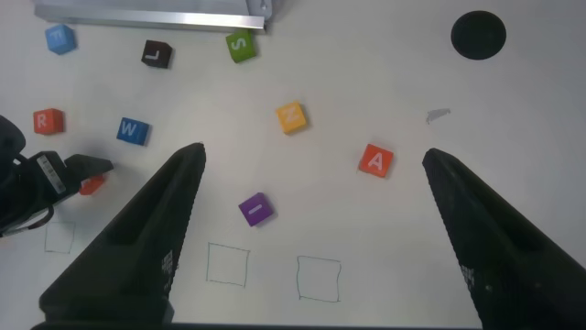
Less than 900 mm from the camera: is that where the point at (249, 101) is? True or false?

true

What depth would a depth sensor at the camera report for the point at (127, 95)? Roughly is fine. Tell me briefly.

It's about 396 mm away.

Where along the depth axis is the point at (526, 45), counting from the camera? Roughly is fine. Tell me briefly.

Around 335 mm.

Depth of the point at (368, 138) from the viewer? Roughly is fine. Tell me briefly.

About 349 mm from the camera.

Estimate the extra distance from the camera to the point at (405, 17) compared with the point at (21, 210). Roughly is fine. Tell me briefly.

Approximately 82 mm.

